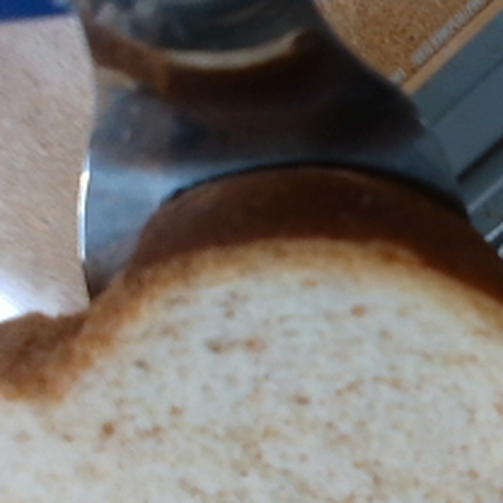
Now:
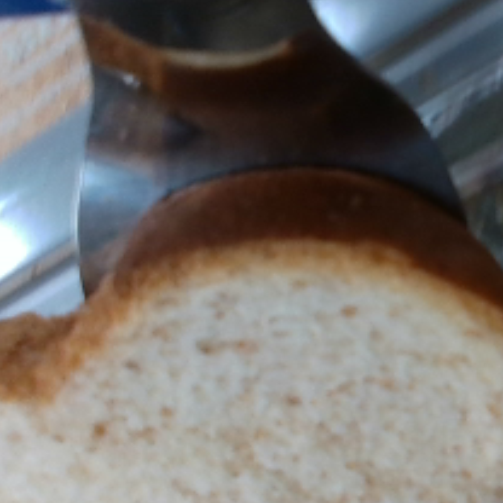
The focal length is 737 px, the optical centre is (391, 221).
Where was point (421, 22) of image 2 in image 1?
[473, 159]
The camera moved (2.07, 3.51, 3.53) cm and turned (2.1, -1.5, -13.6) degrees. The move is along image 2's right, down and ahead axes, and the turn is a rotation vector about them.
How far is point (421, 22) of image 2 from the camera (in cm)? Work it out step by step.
Same point in image 1: (473, 159)
Lens distortion: small
Corrected for the turn = (473, 159) rotated by (-2.1, 1.5, 13.6) degrees = (501, 209)
Disparity in y = 209 - 22 = 187 px
Pixels from centre = 209 - 221 = -12 px
Depth = (focal length * move down - pixels from centre * move ahead) / disparity = (737 * 3.51 - (-12) * 3.53) / 187 = (2586.87 - (-42.36)) / 187 = 2629.23 / 187 = 14.1 cm
